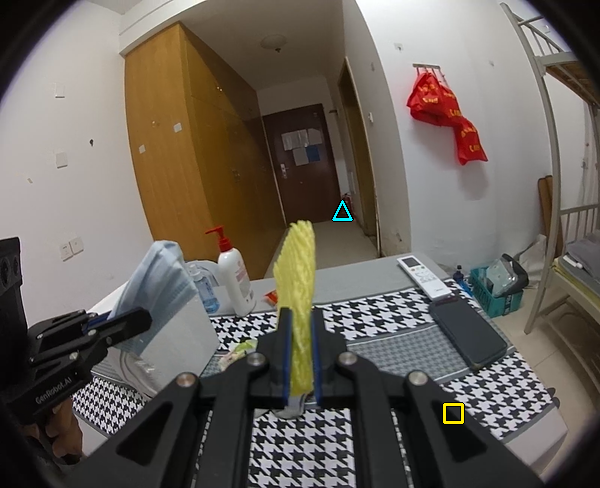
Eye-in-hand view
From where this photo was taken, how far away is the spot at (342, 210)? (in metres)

The camera is 3.93 m from the spot at (342, 210).

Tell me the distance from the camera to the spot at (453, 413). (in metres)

About 0.05 m from the camera.

